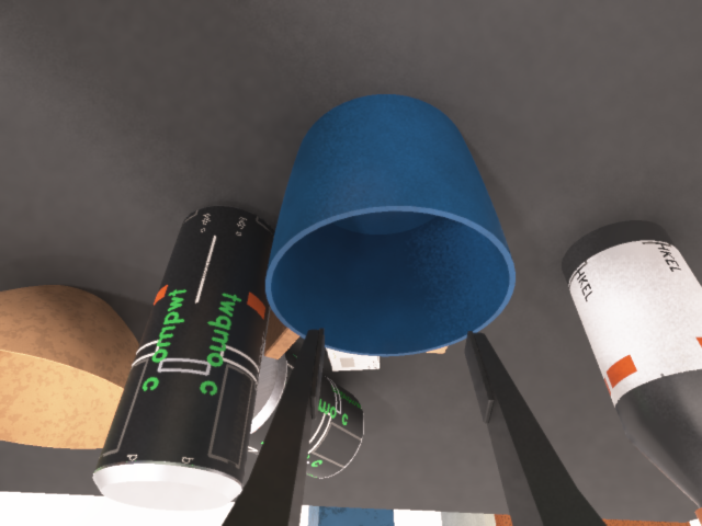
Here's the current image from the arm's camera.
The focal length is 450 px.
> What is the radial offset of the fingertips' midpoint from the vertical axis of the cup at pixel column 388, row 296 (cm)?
1.5 centimetres.
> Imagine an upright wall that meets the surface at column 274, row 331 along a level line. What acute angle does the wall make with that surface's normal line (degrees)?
89°.
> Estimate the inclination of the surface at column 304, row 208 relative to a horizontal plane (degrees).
88°.
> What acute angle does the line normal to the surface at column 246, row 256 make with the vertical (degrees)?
90°.
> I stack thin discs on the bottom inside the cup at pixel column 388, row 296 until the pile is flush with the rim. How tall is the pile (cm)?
7.1 centimetres.
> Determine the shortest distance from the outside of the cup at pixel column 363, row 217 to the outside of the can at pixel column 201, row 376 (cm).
2.0 centimetres.
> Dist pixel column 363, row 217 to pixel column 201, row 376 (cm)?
11.3 centimetres.
